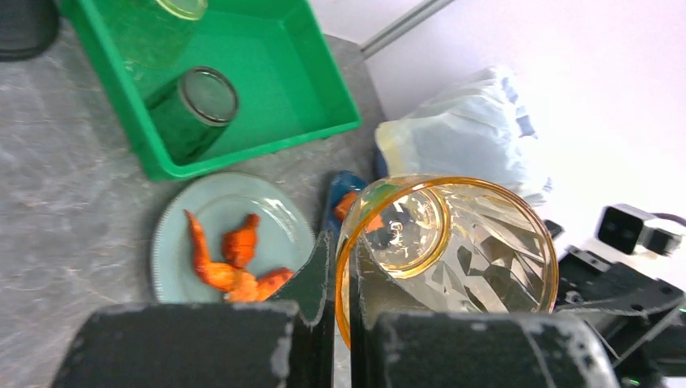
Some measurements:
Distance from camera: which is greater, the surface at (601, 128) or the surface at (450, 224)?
surface at (601, 128)
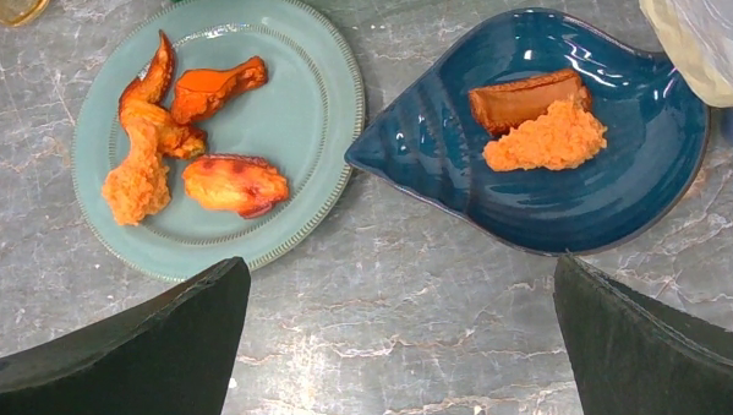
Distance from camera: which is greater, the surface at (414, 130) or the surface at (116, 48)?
surface at (116, 48)
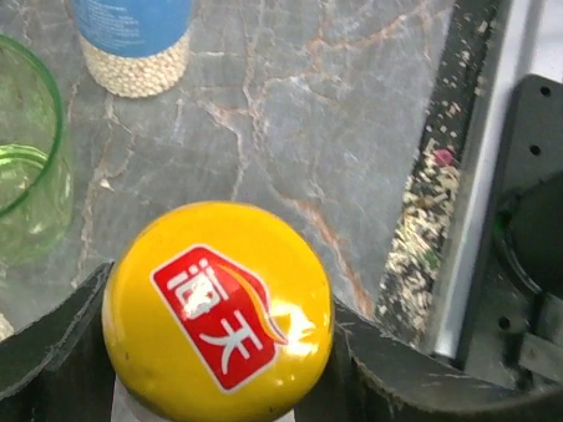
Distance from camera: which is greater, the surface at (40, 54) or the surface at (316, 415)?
surface at (40, 54)
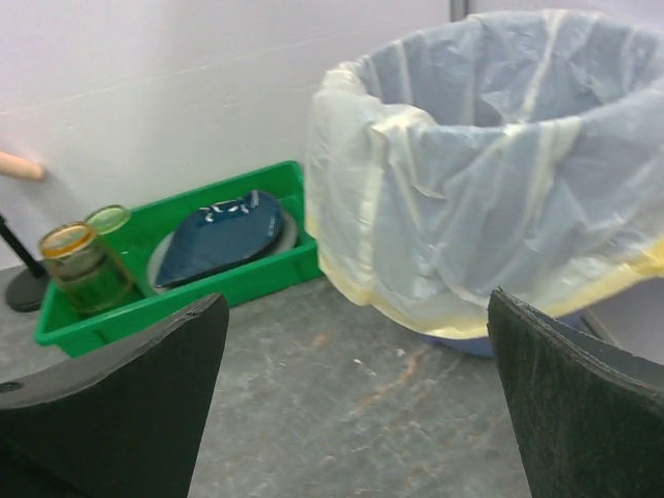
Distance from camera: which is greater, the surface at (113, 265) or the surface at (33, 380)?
surface at (113, 265)
